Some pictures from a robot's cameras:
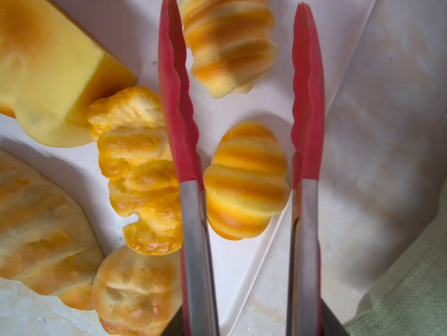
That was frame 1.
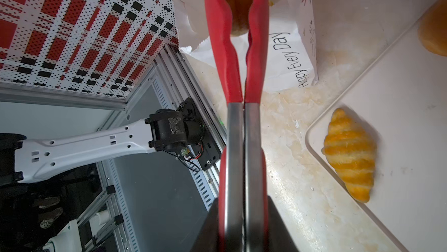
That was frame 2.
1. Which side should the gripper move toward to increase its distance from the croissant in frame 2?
left
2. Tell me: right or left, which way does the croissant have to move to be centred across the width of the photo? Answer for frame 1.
right
